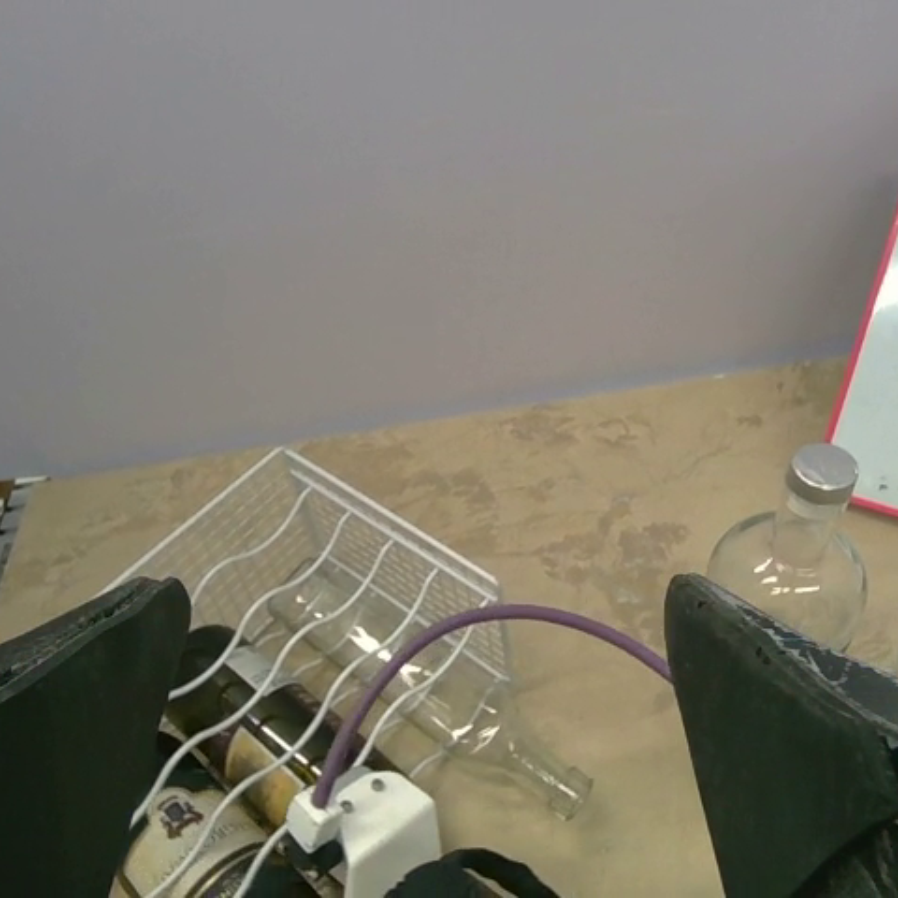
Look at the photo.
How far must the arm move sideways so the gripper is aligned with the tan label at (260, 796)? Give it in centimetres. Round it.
Compared with the fingertips, the tan label at (260, 796) sits off to the side by 11 cm to the left.
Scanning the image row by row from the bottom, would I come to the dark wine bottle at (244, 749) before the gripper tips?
Yes.
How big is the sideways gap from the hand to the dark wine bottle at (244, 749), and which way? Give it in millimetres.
In the left-right direction, the dark wine bottle at (244, 749) is displaced from the claw by 127 mm to the left.
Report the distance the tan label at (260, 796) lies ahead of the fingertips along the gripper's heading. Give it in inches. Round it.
To be level with the tan label at (260, 796), the gripper must still advance 4 in.
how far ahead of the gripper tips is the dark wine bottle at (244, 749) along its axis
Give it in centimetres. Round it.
The remaining forward travel before the fingers are even with the dark wine bottle at (244, 749) is 12 cm.
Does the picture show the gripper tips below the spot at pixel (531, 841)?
No.
